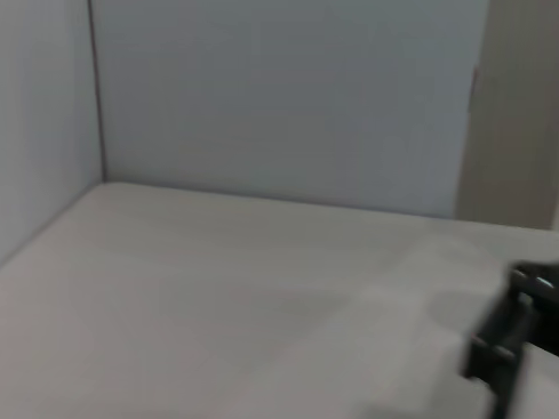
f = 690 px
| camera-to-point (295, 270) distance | 64.5 cm |
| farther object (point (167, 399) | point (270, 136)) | point (270, 136) |
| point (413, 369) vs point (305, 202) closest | point (413, 369) |
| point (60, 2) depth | 65.2 cm |
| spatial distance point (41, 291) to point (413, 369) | 31.4 cm |
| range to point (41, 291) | 59.5 cm |
